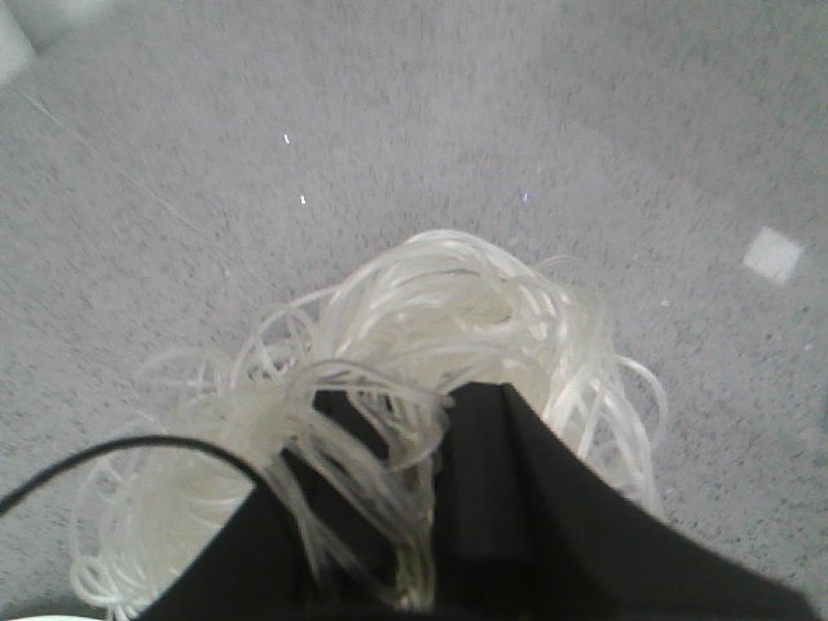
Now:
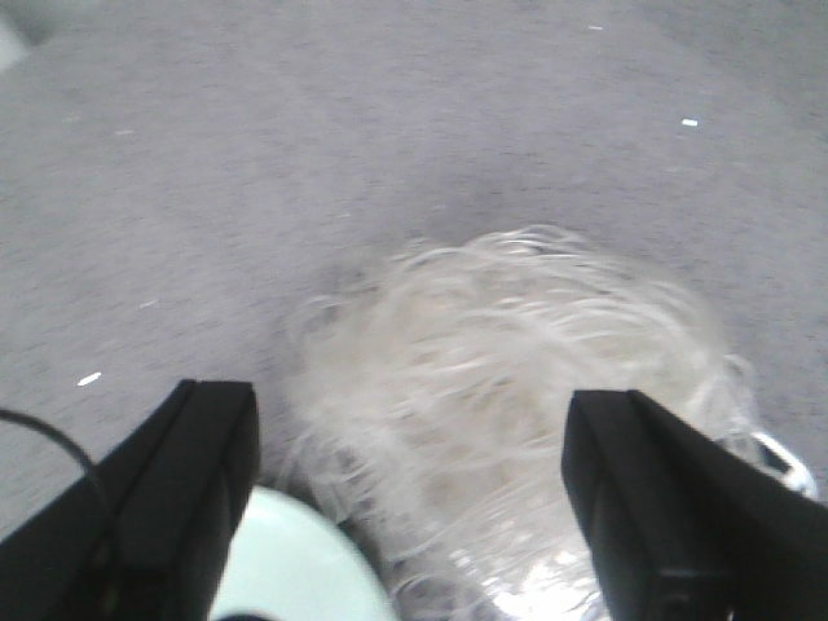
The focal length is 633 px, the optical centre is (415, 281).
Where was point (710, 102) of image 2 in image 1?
[540, 177]
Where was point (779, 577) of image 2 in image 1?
on the gripper
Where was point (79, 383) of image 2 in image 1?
out of view
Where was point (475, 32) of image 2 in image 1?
[322, 124]
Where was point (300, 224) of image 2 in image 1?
[150, 321]
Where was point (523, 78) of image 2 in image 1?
[369, 164]
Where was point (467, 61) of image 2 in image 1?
[315, 151]
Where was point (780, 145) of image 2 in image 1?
[604, 212]
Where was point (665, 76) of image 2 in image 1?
[499, 156]
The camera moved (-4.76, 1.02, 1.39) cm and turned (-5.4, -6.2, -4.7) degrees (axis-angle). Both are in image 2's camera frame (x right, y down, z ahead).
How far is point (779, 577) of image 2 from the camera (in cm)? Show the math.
Match in image 1: it moves with the camera, so can't triangulate
Depth by eye ≈ 6.5 cm
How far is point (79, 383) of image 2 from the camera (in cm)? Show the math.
Match in image 1: out of view, so can't triangulate
Depth by eye ≈ 35.1 cm
